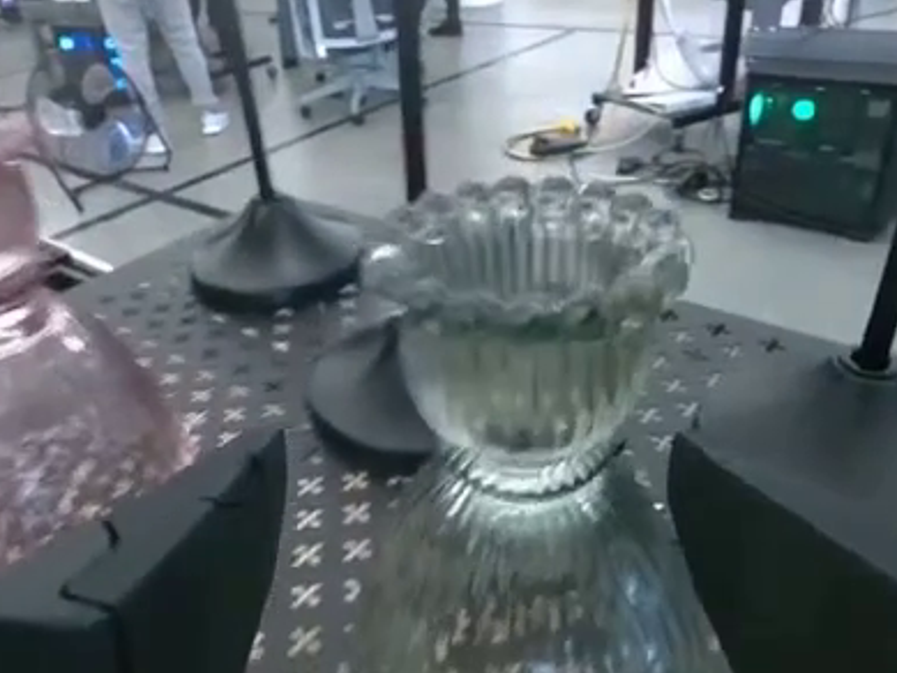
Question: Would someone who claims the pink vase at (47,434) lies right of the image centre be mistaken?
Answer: yes

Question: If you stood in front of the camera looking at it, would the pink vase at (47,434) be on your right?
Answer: yes

